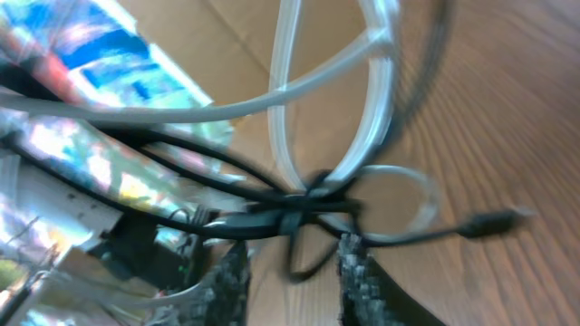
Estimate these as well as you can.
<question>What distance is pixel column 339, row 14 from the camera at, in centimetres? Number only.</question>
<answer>74.3</answer>
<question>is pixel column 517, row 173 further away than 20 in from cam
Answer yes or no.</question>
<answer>no</answer>
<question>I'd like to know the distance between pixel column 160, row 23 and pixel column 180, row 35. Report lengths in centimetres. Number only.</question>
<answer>5.9</answer>
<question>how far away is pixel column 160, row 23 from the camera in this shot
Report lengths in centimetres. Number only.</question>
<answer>79.2</answer>
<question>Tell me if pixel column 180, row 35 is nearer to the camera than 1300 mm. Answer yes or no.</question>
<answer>yes</answer>
